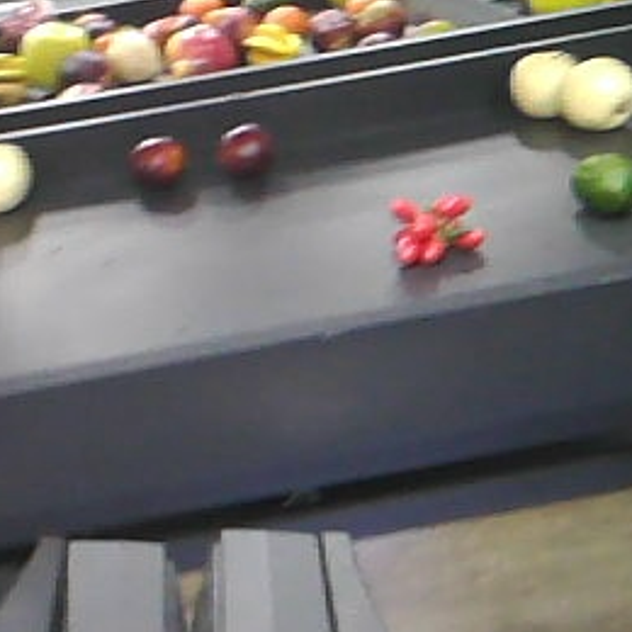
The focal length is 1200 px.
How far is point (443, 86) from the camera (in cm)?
148.3
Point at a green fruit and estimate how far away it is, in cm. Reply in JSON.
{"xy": [606, 178], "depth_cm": 109.4}
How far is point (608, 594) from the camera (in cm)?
101.7
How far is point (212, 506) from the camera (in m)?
0.930
